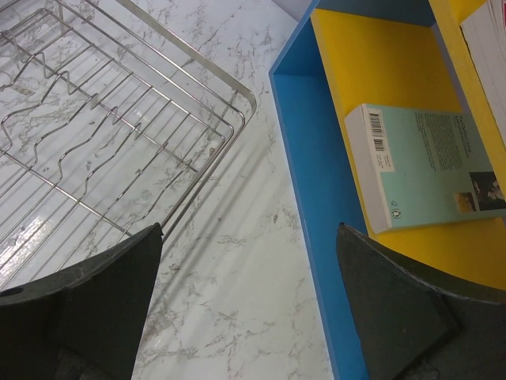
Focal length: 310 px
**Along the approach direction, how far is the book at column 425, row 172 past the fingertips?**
14.2 centimetres

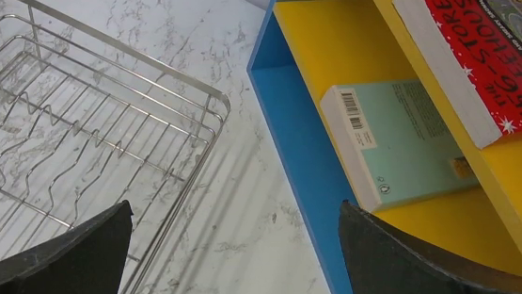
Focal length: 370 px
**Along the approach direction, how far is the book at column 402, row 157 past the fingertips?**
15.2 centimetres

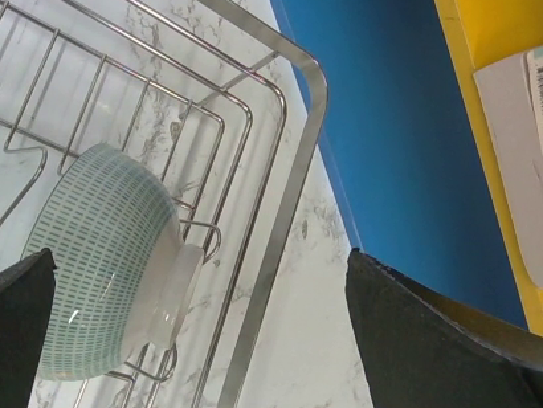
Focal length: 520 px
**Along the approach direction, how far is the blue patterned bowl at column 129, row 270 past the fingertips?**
2.7 centimetres

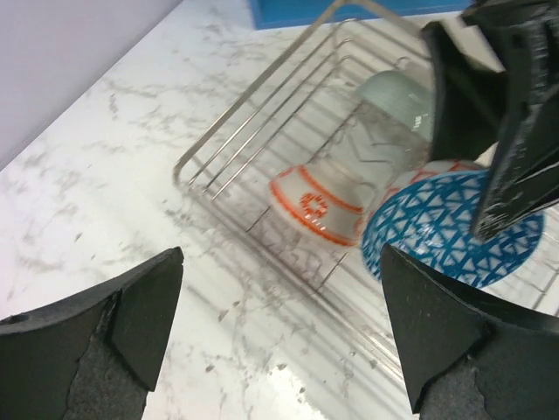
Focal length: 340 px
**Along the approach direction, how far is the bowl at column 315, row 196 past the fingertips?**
12.9 centimetres

